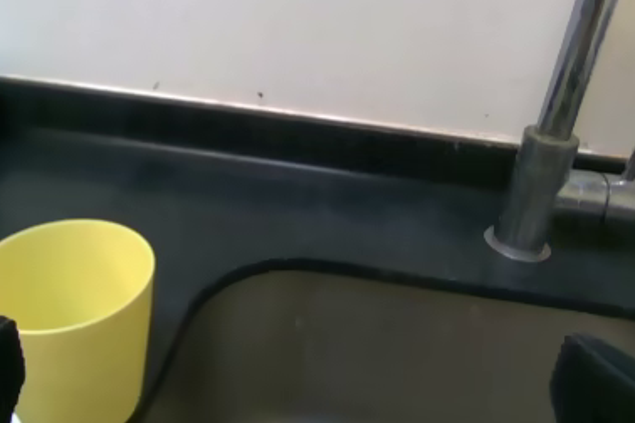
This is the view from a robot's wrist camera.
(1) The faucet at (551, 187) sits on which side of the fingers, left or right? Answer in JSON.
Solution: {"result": "right"}
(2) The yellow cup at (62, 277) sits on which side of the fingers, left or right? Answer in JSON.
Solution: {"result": "left"}
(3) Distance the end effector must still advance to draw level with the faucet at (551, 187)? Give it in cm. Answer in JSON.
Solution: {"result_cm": 25.9}
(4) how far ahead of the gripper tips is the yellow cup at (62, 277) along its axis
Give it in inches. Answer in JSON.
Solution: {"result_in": 5.4}
